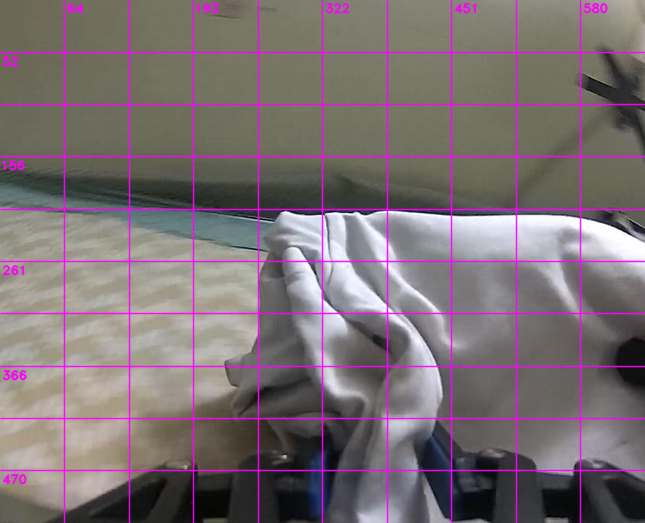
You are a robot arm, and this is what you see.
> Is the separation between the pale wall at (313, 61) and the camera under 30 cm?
no
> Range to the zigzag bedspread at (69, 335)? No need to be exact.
24 cm
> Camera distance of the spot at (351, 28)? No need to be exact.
46 cm
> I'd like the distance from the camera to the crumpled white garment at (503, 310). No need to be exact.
15 cm
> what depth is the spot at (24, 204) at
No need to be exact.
38 cm
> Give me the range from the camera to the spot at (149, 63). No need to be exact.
42 cm
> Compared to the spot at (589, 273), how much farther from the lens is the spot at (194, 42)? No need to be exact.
27 cm
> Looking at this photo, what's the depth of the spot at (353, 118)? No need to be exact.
51 cm
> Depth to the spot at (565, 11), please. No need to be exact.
45 cm
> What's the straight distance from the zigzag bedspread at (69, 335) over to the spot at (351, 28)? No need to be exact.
41 cm
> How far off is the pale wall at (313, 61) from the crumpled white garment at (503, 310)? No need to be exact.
40 cm
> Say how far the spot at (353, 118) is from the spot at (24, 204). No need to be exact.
37 cm
